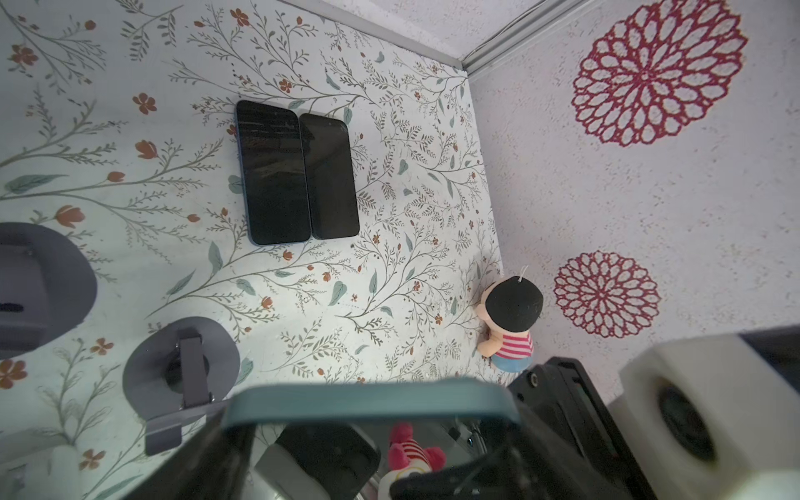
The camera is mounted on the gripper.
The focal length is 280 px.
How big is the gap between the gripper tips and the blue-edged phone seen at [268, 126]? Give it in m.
0.305 meters.
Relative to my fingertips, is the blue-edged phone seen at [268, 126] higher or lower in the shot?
Higher.
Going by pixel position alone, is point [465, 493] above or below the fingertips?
Below.
